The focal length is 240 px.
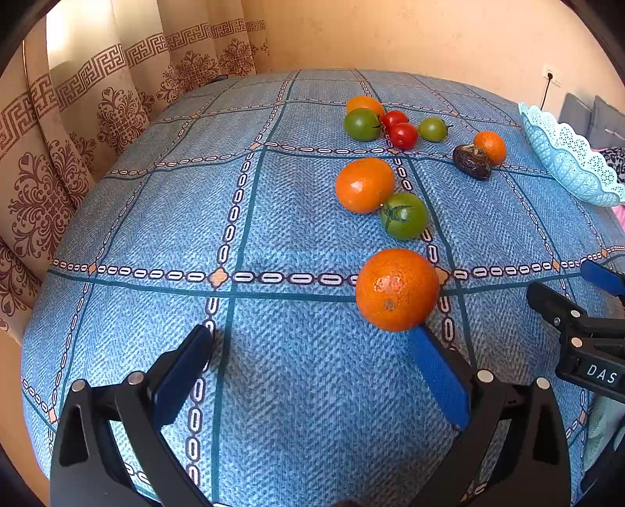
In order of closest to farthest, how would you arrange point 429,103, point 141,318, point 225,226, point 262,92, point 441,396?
point 441,396 → point 141,318 → point 225,226 → point 429,103 → point 262,92

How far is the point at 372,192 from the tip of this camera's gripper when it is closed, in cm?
8.1

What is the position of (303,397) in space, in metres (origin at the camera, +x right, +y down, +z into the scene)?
(-0.003, 0.063, 0.094)

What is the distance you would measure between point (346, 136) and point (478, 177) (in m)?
0.134

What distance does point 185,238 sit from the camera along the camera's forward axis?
149mm

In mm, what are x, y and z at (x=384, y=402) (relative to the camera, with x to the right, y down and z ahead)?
(34, 66, 91)

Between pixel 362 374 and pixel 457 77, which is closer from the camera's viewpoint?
pixel 362 374

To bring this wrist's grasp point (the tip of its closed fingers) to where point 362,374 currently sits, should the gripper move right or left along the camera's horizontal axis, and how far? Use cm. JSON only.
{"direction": "right", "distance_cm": 2.4}

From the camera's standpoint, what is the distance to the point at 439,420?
0.082m

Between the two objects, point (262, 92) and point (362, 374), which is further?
point (262, 92)

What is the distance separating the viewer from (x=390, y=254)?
0.322 ft

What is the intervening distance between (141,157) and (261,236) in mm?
228

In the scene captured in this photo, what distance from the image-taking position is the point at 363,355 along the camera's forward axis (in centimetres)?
10.6

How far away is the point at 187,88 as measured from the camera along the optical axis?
46.3 centimetres

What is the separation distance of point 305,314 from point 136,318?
10.4cm

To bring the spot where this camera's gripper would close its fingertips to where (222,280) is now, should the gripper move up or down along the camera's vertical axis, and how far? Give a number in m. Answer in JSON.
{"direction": "up", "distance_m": 0.022}

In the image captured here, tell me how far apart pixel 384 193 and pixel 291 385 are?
0.381ft

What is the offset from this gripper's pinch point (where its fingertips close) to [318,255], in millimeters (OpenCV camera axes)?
(5, -36, 6)

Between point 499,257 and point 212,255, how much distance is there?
0.622 ft

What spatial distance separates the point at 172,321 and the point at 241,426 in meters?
0.067

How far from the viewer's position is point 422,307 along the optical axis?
0.091 m

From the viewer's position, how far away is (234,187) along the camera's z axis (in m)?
0.171

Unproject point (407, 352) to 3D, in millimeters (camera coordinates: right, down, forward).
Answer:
(48, 47, 105)

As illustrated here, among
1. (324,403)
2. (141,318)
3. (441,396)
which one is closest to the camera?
(441,396)

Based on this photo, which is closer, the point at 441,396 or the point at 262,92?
the point at 441,396

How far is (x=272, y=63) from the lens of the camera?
84.0 centimetres

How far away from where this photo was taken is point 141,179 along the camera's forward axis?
20.0 centimetres
